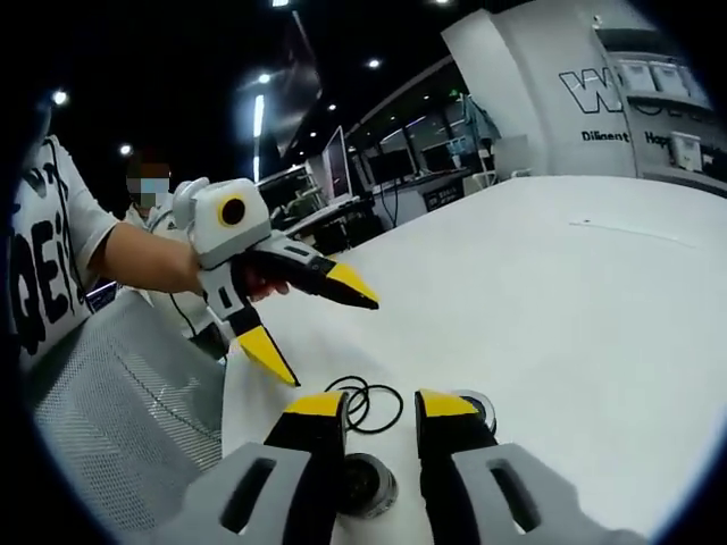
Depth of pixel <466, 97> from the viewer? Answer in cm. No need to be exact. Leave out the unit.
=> 181
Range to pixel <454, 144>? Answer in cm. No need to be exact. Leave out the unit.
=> 235
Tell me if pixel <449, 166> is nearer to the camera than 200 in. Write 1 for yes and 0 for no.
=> 1
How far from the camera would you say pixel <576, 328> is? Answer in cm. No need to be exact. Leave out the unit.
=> 14
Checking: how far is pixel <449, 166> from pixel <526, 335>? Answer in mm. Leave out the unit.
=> 3098
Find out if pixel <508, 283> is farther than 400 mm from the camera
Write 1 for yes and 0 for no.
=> 0
